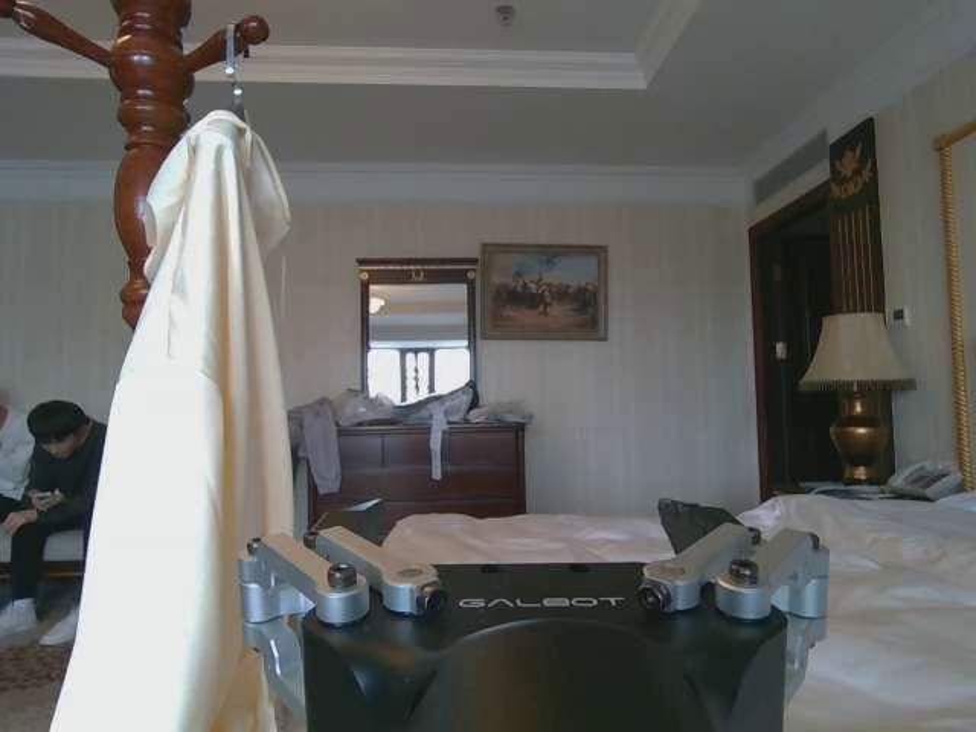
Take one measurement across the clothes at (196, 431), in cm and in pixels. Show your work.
Actual size ≈ 13.9 cm
Edge pixels: (111, 416), (288, 448)
Size in the image = √((288 − 111)² + (448 − 416)²) = 180 px
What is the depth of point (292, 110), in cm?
307.8
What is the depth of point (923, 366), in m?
2.495
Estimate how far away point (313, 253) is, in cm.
374.4
